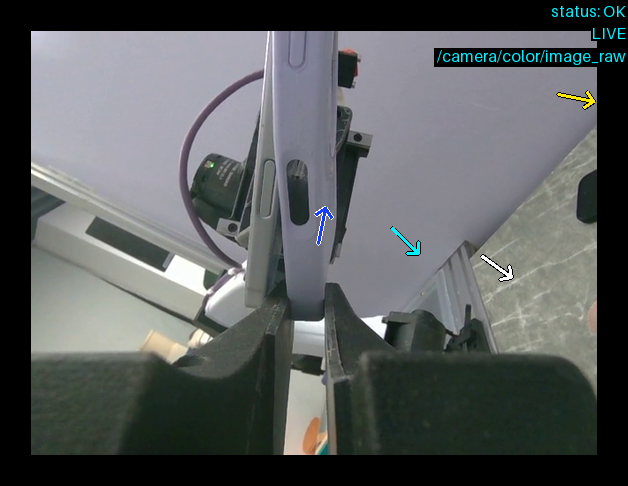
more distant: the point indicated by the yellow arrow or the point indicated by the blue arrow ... The point indicated by the yellow arrow
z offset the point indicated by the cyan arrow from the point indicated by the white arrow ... 0.199 m
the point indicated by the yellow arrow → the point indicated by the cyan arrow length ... 0.374 m
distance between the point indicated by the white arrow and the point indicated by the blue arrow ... 0.540 m
